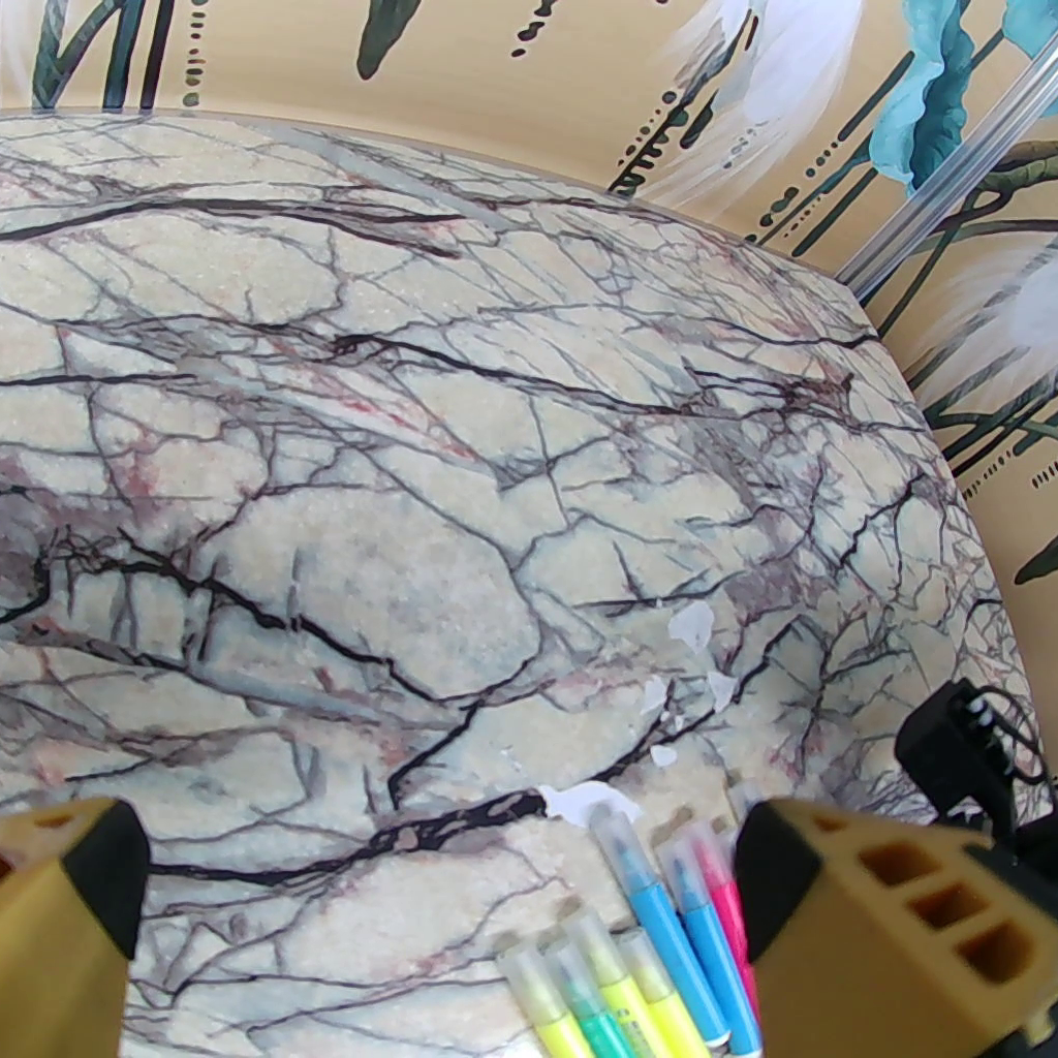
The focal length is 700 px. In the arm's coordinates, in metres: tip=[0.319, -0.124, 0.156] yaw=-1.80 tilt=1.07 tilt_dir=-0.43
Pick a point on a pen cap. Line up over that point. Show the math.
Pen cap: pixel (521, 964)
Where the gripper would land: (264, 860)
Offset right in the image ≈ 0.094 m
Offset up in the image ≈ -0.041 m
Image right, in the arm's axes = (cos(yaw), sin(yaw)) = (cos(-1.80), sin(-1.80)) = (-0.227, -0.974)
Image up, in the arm's axes = (-sin(yaw), cos(yaw)) = (0.974, -0.227)
Move = offset right × image right + offset up × image up = 0.094 × (-0.227, -0.974) + (-0.041) × (0.974, -0.227) = (-0.061, -0.082) m
New position = tip + move = (0.319, -0.124) + (-0.061, -0.082) = (0.258, -0.206) m
Length of the move = √((-0.061)² + (-0.082)²) = 0.102 m
Lined up to begin with (within 0.02 m)? 0.102 ≥ 0.02, so no
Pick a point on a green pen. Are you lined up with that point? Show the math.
Green pen: pixel (567, 964)
Where the gripper would land: (264, 860)
Offset right in the image ≈ 0.112 m
Offset up in the image ≈ -0.043 m
Image right, in the arm's axes = (cos(yaw), sin(yaw)) = (cos(-1.80), sin(-1.80)) = (-0.227, -0.974)
Image up, in the arm's axes = (-sin(yaw), cos(yaw)) = (0.974, -0.227)
Move = offset right × image right + offset up × image up = 0.112 × (-0.227, -0.974) + (-0.043) × (0.974, -0.227) = (-0.067, -0.099) m
New position = tip + move = (0.319, -0.124) + (-0.067, -0.099) = (0.252, -0.223) m
Length of the move = √((-0.067)² + (-0.099)²) = 0.120 m
Lined up (within 0.02 m)? 0.120 ≥ 0.02, so no
